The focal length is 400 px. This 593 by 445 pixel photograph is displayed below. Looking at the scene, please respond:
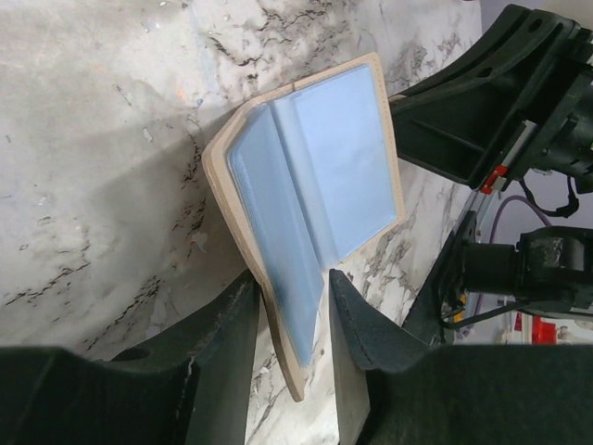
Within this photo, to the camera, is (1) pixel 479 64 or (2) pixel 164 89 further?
(1) pixel 479 64

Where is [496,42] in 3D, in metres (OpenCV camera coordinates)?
(0.115, -0.104, 0.226)

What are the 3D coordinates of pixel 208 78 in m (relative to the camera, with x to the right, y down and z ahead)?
(-0.034, -0.057, 0.160)

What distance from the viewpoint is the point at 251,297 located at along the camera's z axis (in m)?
0.122

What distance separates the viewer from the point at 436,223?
1.396 feet

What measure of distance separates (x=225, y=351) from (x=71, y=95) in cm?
8.8

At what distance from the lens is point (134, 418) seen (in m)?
0.049

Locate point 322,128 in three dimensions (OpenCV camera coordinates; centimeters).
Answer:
(1.2, -4.4, 18.7)

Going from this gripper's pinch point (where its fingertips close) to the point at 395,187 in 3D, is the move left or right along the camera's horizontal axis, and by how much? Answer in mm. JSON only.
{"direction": "right", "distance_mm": 58}

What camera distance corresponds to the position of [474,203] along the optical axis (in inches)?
22.76

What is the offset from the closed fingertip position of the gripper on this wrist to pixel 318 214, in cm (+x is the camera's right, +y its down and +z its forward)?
(1.2, -2.4, 4.0)

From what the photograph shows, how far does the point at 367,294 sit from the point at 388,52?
7.29 inches

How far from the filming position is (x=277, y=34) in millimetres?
195

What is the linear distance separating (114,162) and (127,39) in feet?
0.132

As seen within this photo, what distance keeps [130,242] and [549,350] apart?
0.416 ft

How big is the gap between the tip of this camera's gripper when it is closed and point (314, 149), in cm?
6.5

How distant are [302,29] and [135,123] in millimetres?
117

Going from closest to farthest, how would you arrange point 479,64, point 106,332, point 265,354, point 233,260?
point 106,332 < point 233,260 < point 265,354 < point 479,64

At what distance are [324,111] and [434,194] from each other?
26.3cm

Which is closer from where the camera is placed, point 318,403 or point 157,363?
point 157,363

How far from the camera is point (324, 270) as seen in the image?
7.80 inches

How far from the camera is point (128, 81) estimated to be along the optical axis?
5.20 inches

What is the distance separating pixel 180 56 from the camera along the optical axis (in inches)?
5.85

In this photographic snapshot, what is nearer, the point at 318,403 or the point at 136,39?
the point at 136,39

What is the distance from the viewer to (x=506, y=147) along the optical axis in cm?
22.7

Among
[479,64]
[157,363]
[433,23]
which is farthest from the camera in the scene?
[433,23]

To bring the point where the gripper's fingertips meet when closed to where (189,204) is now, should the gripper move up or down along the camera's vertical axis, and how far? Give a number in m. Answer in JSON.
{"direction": "up", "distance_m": 0.027}
